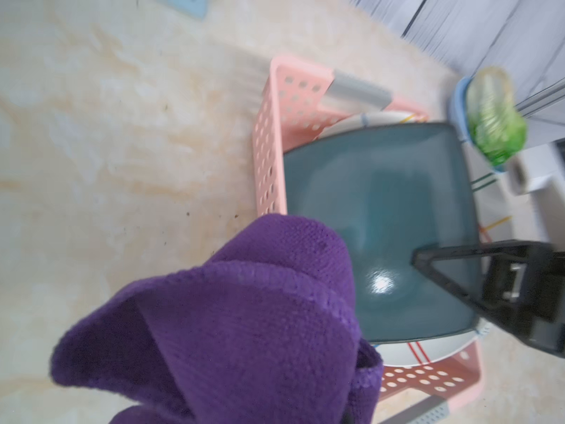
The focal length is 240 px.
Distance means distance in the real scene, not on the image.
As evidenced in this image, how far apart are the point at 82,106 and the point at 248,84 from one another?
15.6 cm

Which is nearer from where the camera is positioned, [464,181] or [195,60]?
[464,181]

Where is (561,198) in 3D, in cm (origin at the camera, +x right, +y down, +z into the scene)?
(19.7, -0.9, 16.3)

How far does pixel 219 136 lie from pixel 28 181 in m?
0.147

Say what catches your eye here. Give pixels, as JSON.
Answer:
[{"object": "purple cloth", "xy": [235, 322]}]

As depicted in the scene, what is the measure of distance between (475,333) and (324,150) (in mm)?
221

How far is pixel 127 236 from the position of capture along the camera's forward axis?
19.2 centimetres

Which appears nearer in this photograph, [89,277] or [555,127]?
[89,277]

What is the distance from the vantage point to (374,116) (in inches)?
9.40

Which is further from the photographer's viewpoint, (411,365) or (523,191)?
(411,365)

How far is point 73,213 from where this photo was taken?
182 millimetres

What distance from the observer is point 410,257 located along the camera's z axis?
20.6 cm

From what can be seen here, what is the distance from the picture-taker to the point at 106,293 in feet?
0.585

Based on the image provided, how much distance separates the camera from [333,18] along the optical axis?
375 mm

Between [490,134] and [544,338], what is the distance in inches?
15.80

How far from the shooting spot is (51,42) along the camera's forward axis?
20.1cm

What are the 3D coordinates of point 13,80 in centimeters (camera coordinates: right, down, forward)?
(-20.0, -9.2, 18.5)

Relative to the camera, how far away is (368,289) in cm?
20.7
